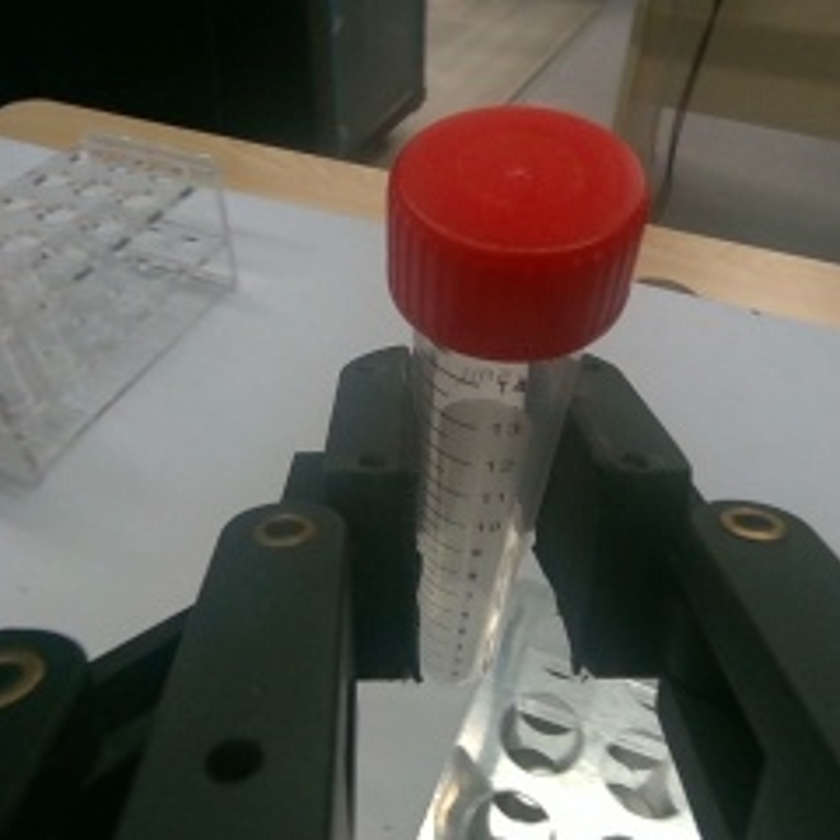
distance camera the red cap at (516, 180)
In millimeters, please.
Around 64 mm.
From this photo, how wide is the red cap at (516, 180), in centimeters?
My estimate is 2.1 cm.
